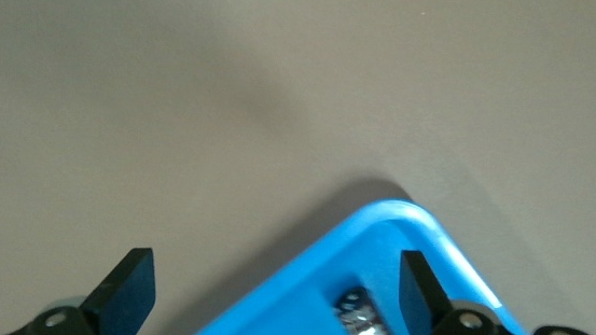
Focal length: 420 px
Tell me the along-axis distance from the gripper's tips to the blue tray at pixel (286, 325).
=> 133 millimetres
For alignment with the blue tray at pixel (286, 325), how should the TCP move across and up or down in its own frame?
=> left 2 millimetres; down 106 millimetres
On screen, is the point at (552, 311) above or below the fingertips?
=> below
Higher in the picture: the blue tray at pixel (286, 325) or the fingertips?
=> the fingertips
